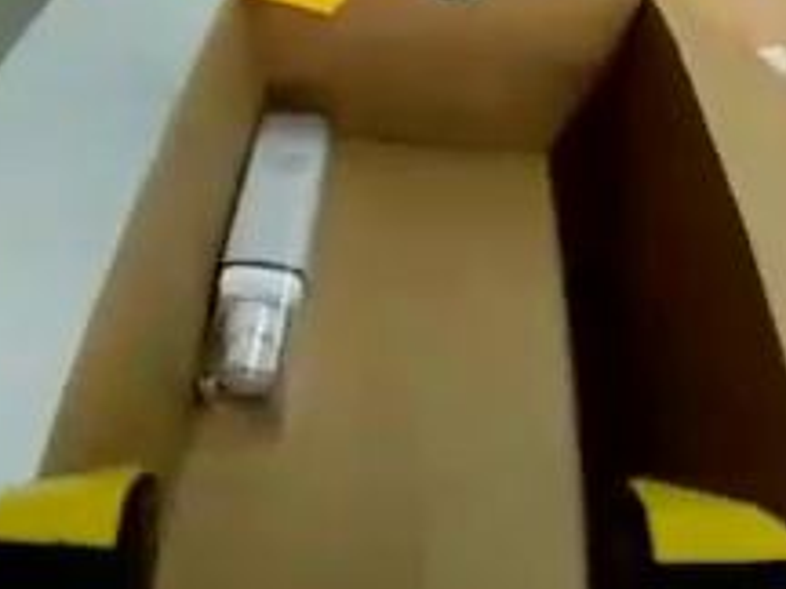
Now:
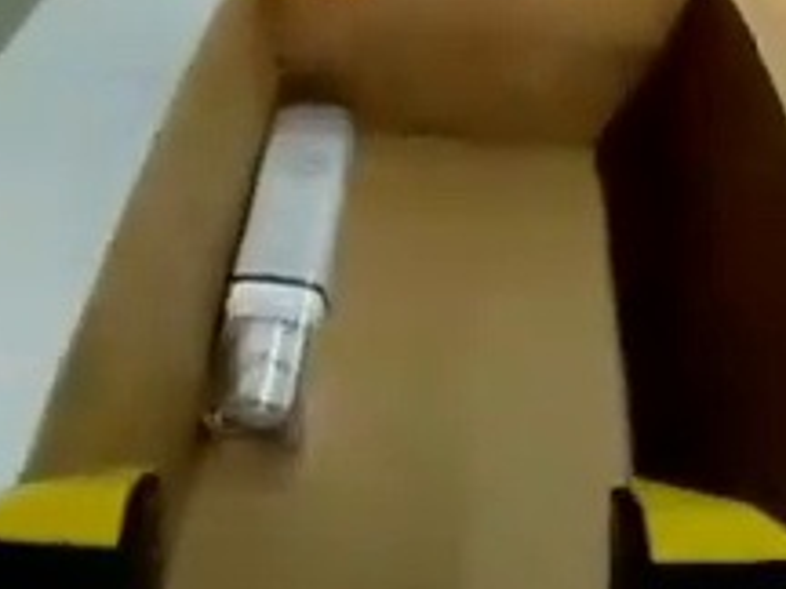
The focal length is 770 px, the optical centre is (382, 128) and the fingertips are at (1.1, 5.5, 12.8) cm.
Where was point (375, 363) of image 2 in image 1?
[351, 347]
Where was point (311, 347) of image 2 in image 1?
[292, 324]
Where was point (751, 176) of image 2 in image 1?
[677, 182]
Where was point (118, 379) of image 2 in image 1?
[122, 362]
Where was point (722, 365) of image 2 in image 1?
[656, 349]
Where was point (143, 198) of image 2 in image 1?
[146, 204]
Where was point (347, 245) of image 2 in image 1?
[325, 235]
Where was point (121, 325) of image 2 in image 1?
[126, 316]
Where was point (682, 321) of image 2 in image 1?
[622, 311]
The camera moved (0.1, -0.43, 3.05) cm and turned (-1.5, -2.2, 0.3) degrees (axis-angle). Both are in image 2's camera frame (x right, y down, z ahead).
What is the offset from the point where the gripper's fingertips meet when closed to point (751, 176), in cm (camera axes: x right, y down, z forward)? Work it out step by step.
Match in image 1: (677, 182)
Lens distortion: too large to triangulate
Depth ≈ 19.5 cm
Right of the camera ≈ 10.2 cm
Down from the camera ≈ 1.3 cm
Offset = (right, down, depth) − fingertips = (10.2, 1.3, 19.5) − (1.1, 5.5, 12.8) = (9.1, -4.2, 6.7) cm
Between the fingers? no
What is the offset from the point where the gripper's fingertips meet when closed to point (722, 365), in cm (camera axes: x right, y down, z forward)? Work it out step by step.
Match in image 1: (656, 349)
Lens distortion: too large to triangulate
Depth ≈ 18.9 cm
Right of the camera ≈ 9.3 cm
Down from the camera ≈ 6.5 cm
Offset = (right, down, depth) − fingertips = (9.3, 6.5, 18.9) − (1.1, 5.5, 12.8) = (8.2, 1.0, 6.1) cm
Between the fingers? no
